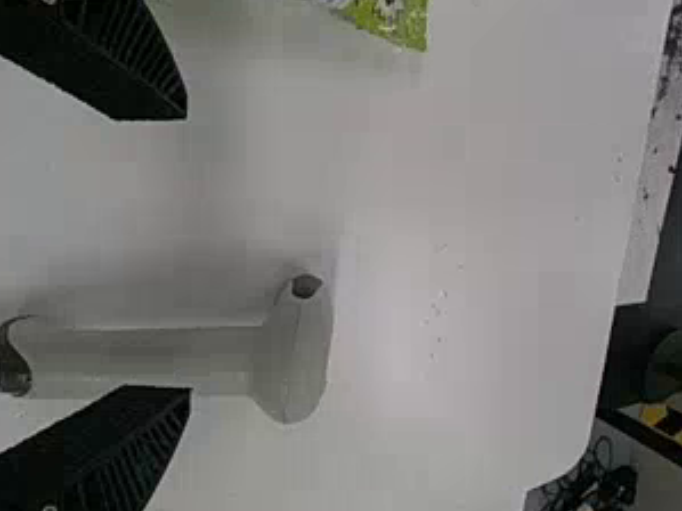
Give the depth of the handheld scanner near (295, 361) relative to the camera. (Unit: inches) 9.3 inches
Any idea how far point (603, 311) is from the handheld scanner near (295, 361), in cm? 35.1 centimeters
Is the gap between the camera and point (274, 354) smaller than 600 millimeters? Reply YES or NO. YES
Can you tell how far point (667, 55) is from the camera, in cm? 153.8 centimeters
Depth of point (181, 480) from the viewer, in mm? 305 millimeters
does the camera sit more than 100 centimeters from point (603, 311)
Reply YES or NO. NO
